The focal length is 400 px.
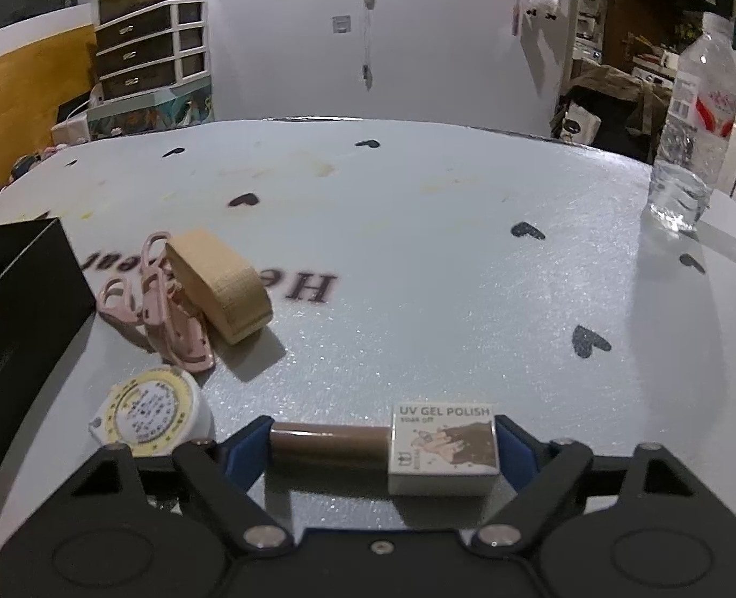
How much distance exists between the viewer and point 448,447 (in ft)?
0.386

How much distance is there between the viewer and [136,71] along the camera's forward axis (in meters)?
0.944

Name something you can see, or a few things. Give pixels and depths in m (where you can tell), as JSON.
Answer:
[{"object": "tan tape roll", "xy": [219, 278], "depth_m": 0.181}, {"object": "round yellow-white tin", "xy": [154, 412], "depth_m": 0.147}, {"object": "UV gel polish bottle", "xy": [385, 447], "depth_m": 0.122}, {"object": "water bottle", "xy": [694, 128]}]

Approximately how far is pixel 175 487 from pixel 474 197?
1.020 feet

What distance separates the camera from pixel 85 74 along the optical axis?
3.525 feet

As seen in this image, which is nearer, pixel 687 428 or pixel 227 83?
pixel 687 428

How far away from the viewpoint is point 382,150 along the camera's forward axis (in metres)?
0.413

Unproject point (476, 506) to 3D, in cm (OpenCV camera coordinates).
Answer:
(4.0, 7.8, 13.2)

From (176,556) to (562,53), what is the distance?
1.284 m

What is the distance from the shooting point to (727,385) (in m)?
0.164

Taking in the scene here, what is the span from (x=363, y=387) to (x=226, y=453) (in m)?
0.092

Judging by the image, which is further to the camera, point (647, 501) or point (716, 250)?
point (716, 250)

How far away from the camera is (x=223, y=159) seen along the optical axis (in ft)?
1.364

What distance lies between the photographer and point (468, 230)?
285 mm

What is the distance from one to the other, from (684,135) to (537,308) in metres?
0.251

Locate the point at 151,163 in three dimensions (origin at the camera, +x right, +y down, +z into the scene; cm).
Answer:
(-27.6, -17.5, 43.6)

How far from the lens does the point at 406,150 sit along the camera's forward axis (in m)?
0.413

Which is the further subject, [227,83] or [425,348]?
[227,83]
